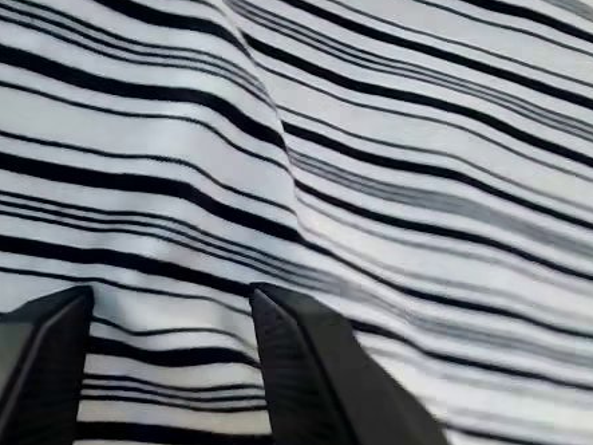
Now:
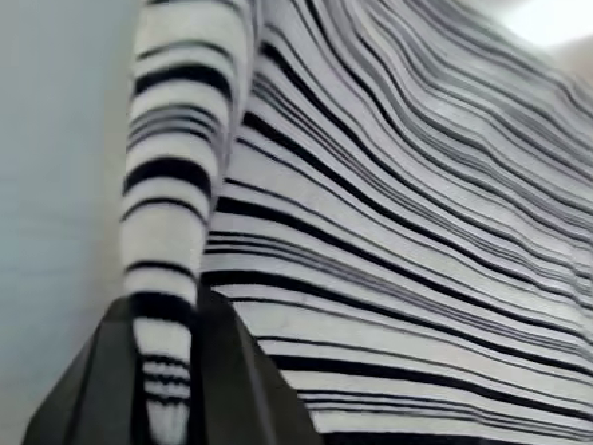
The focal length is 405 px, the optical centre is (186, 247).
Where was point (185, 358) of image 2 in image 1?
moved
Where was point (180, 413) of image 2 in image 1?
moved
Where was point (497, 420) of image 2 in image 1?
out of view
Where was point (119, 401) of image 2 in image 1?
on the gripper
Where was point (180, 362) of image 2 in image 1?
moved
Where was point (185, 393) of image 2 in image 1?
moved
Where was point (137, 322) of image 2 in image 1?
moved
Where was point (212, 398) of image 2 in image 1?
on the gripper
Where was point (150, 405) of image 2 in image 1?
moved
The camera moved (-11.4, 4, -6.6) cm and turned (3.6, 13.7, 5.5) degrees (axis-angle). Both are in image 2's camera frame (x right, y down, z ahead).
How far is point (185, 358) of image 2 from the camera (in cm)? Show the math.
Same point in image 1: it moved, so can't triangulate
Depth ~ 6.7 cm
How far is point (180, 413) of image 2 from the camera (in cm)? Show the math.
Same point in image 1: it moved, so can't triangulate
Depth ~ 6.4 cm
